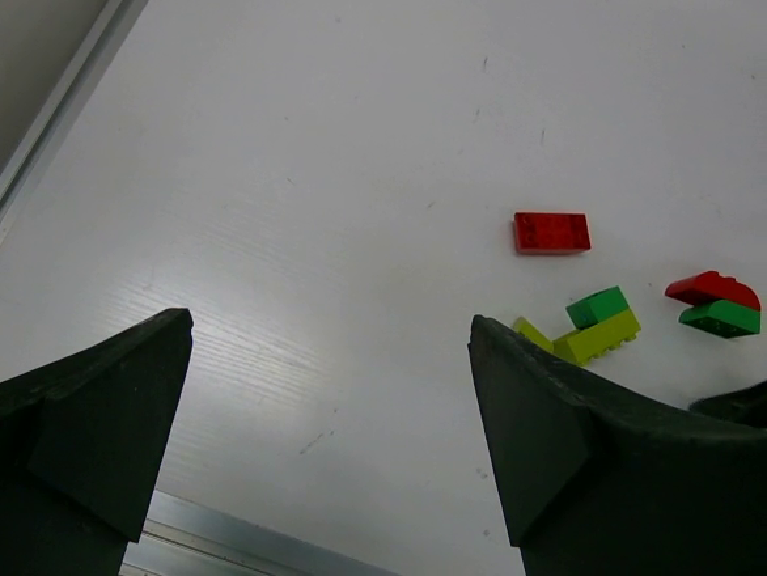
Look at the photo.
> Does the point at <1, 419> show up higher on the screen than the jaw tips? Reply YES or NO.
NO
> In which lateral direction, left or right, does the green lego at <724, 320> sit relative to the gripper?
right
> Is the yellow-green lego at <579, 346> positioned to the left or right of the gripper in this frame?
right
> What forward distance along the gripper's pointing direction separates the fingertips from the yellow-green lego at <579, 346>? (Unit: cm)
approx. 11.8 centimetres
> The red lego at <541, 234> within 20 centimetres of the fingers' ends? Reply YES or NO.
NO
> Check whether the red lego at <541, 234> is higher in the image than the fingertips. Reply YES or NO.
YES
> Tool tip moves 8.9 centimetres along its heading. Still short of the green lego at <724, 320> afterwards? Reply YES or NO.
YES
